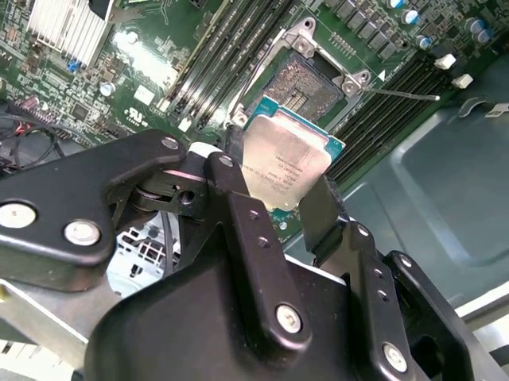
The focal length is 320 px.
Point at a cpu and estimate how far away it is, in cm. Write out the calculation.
Location: (284, 163)
Endpoints: (244, 137), (315, 181)
Apparent span = sqrt((315 - 244)^2 + (181 - 137)^2) = 84 px
Actual span ≈ 4.1 cm
Depth = focal length * actual span / apparent span = 320 * 4.1 / 84 = 15.6 cm
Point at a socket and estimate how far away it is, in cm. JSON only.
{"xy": [306, 86], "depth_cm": 23.5}
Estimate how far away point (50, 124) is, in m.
0.260
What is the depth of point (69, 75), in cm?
24.0
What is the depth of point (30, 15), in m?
0.209
